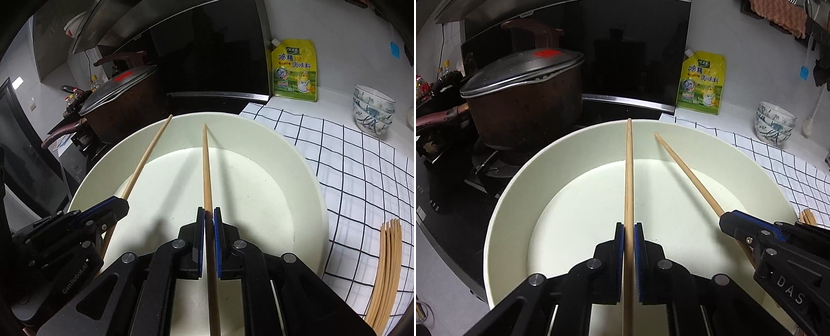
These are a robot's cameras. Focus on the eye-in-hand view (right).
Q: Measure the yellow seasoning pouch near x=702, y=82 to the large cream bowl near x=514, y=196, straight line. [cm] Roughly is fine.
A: 49 centimetres
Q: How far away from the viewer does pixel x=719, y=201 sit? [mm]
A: 207 millimetres
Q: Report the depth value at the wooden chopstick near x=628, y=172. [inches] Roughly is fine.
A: 6 inches
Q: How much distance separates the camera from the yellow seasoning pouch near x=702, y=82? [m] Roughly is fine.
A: 0.43 metres
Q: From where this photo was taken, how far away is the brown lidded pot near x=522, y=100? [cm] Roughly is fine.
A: 17 centimetres
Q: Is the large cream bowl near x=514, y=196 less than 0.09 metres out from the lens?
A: no
